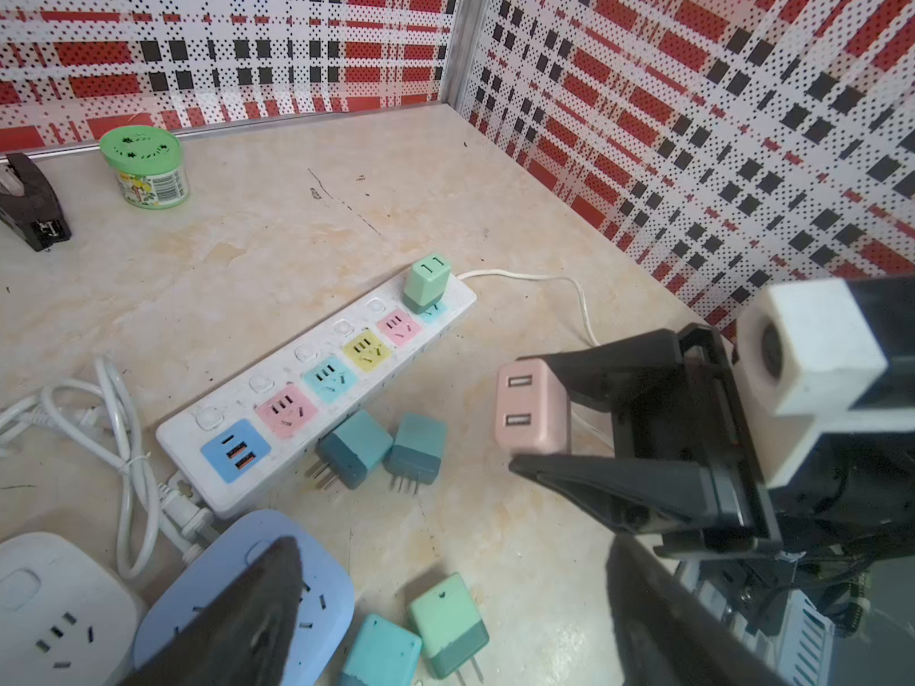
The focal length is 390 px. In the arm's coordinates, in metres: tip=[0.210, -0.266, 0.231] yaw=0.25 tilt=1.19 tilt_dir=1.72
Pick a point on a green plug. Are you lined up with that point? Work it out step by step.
Green plug: pixel (428, 277)
Spot straight below the gripper: (368, 641)
Offset right in the picture ≈ 0.015 m
Offset up in the picture ≈ 0.253 m
Picture right, in the arm's axes = (cos(yaw), sin(yaw)) = (cos(0.25), sin(0.25)) = (0.969, 0.247)
Picture up, in the arm's axes = (-sin(yaw), cos(yaw)) = (-0.247, 0.969)
Move = offset right × picture right + offset up × picture up = 0.015 × (0.969, 0.247) + 0.253 × (-0.247, 0.969) = (-0.048, 0.249) m
Goal = tip + move = (0.210, -0.266) + (-0.048, 0.249) = (0.162, -0.017) m
Length of the move = √((-0.048)² + 0.249²) = 0.254 m
Lined up (within 0.02 m)? 0.254 ≥ 0.02, so no
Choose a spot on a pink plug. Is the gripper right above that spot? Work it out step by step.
Pink plug: pixel (531, 394)
Spot straight below the gripper: (368, 641)
Offset right in the picture ≈ 0.047 m
Offset up in the picture ≈ 0.074 m
Picture right, in the arm's axes = (cos(yaw), sin(yaw)) = (cos(0.25), sin(0.25)) = (0.969, 0.247)
Picture up, in the arm's axes = (-sin(yaw), cos(yaw)) = (-0.247, 0.969)
Move = offset right × picture right + offset up × picture up = 0.047 × (0.969, 0.247) + 0.074 × (-0.247, 0.969) = (0.027, 0.083) m
Goal = tip + move = (0.210, -0.266) + (0.027, 0.083) = (0.237, -0.183) m
Length of the move = √(0.027² + 0.083²) = 0.087 m
Lined up (within 0.02 m)? 0.087 ≥ 0.02, so no
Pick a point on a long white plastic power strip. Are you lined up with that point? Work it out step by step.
Long white plastic power strip: pixel (249, 430)
Spot straight below the gripper: (368, 641)
Offset right in the picture ≈ -0.104 m
Offset up in the picture ≈ 0.116 m
Picture right, in the arm's axes = (cos(yaw), sin(yaw)) = (cos(0.25), sin(0.25)) = (0.969, 0.247)
Picture up, in the arm's axes = (-sin(yaw), cos(yaw)) = (-0.247, 0.969)
Move = offset right × picture right + offset up × picture up = -0.104 × (0.969, 0.247) + 0.116 × (-0.247, 0.969) = (-0.129, 0.087) m
Goal = tip + move = (0.210, -0.266) + (-0.129, 0.087) = (0.081, -0.179) m
Length of the move = √((-0.129)² + 0.087²) = 0.156 m
Lined up (within 0.02 m)? 0.156 ≥ 0.02, so no
